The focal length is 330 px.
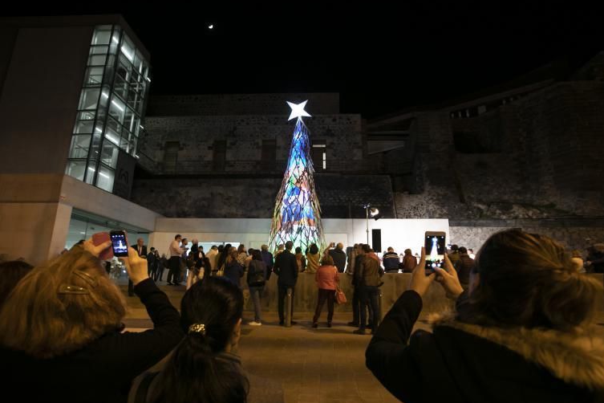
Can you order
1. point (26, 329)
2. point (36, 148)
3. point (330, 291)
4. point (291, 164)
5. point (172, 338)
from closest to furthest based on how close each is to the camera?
point (26, 329)
point (172, 338)
point (330, 291)
point (291, 164)
point (36, 148)

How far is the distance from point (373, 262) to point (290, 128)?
16438mm

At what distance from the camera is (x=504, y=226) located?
16.3 metres

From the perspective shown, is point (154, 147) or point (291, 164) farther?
point (154, 147)

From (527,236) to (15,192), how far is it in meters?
13.5

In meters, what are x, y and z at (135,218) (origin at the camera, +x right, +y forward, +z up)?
(-7.01, 14.19, -0.73)

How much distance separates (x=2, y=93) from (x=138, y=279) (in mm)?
21829

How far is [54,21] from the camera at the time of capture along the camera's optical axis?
1802cm

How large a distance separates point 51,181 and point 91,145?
6242 millimetres

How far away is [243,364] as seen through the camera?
426 centimetres

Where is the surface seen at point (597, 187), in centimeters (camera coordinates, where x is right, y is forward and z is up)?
(1452, 1616, 68)

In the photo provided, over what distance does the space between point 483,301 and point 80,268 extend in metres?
1.46

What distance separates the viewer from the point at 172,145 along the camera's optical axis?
21.7m

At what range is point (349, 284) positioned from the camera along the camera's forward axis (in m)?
8.46

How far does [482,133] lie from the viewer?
21677 mm

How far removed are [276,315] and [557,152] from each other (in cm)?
1818

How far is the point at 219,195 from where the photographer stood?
18518 mm

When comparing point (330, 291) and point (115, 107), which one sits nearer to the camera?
point (330, 291)

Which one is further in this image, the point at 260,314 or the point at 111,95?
the point at 111,95

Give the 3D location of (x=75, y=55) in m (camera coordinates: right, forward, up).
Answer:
(-11.52, 17.32, 7.42)

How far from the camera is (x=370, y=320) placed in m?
6.46

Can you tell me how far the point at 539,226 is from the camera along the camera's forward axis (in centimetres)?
1619

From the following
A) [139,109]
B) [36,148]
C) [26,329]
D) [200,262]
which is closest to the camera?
[26,329]
